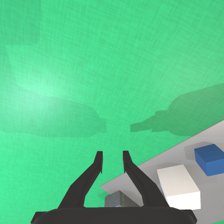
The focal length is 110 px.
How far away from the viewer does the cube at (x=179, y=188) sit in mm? 154
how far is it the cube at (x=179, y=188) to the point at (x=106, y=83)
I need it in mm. 168
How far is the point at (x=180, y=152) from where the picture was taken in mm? 170
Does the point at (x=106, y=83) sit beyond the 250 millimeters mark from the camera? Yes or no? No.
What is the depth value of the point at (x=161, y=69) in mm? 123
